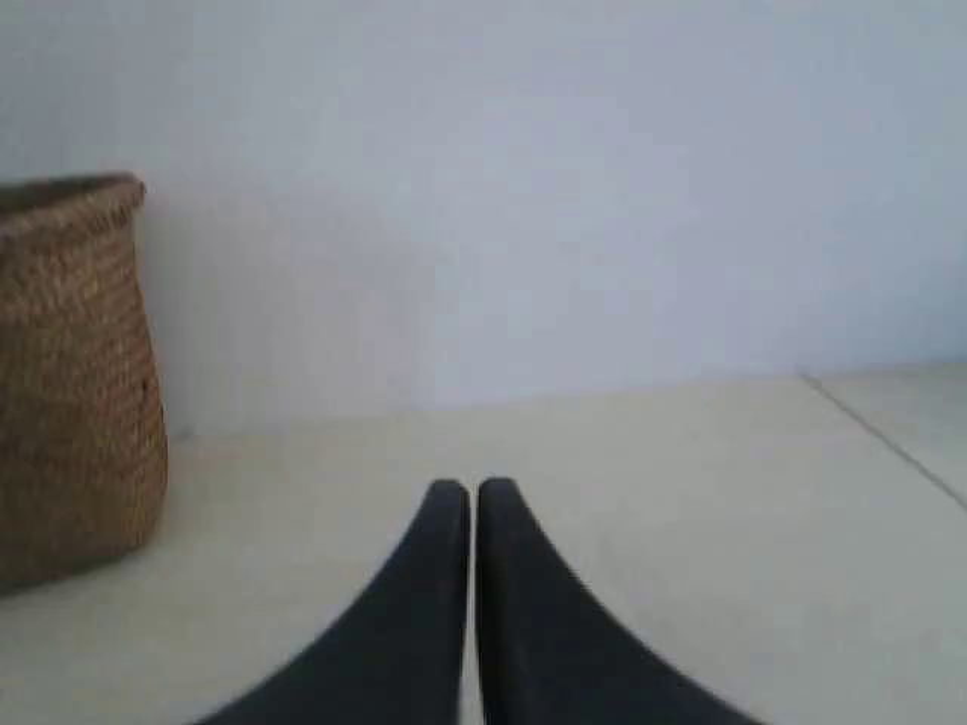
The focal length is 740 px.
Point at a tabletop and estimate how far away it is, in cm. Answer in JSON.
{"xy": [892, 438], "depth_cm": 62.5}
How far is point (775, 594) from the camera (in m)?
0.455
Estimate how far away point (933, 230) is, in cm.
69.0
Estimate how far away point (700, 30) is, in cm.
60.6
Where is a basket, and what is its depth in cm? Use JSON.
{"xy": [76, 379], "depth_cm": 48.5}
